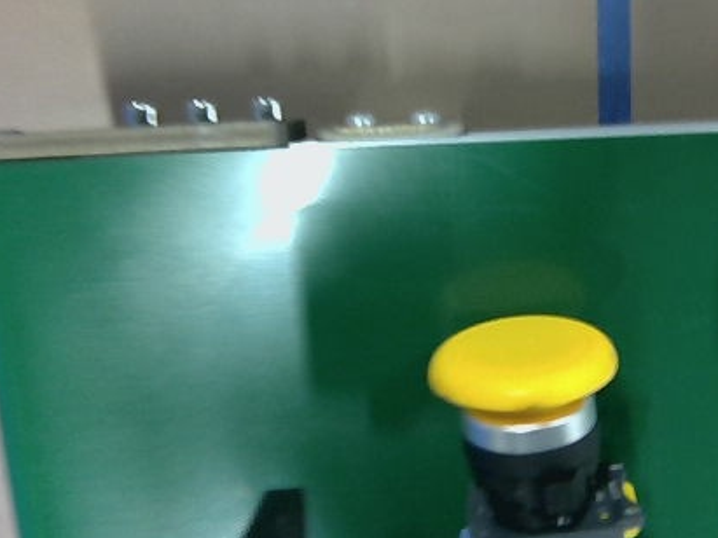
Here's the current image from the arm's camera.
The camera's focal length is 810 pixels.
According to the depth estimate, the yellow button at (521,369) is 172 mm from the camera.
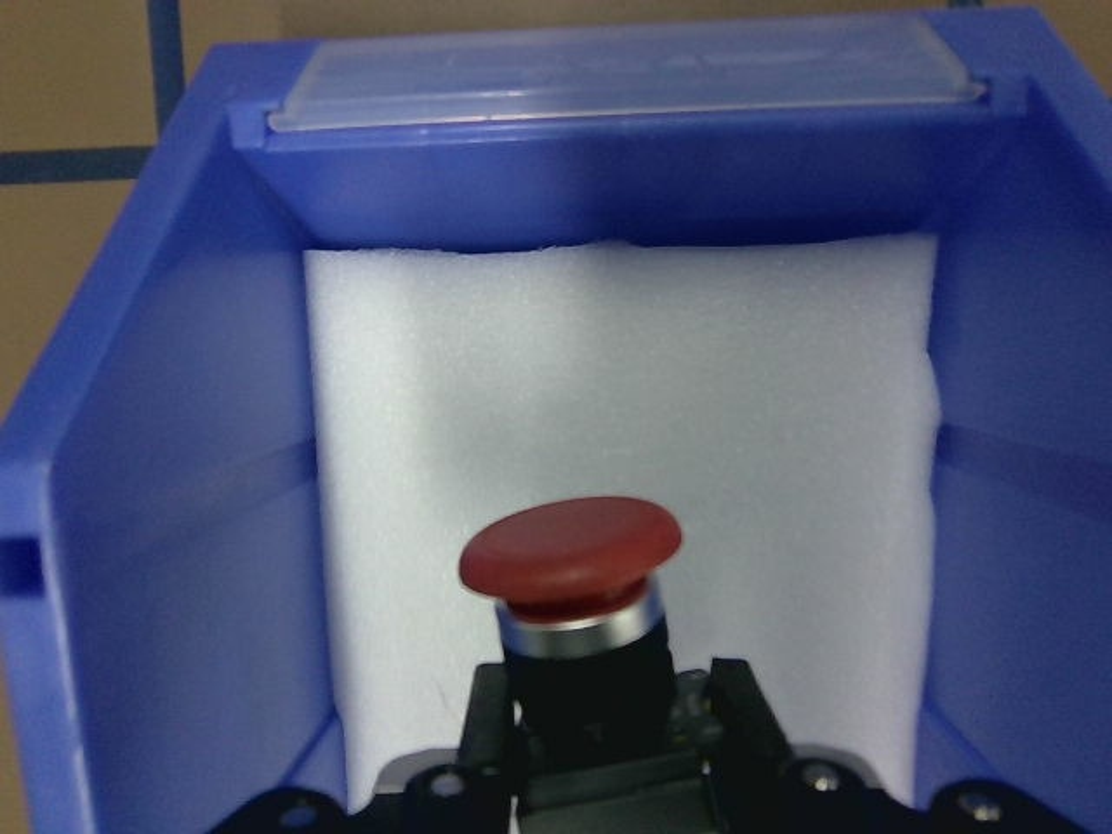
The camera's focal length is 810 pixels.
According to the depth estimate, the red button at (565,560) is 140 mm from the camera.
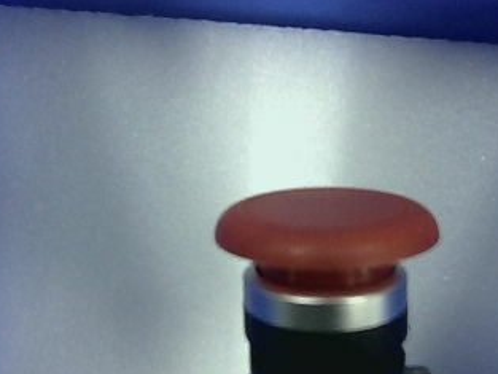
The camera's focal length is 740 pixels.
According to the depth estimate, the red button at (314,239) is 133 mm from the camera.
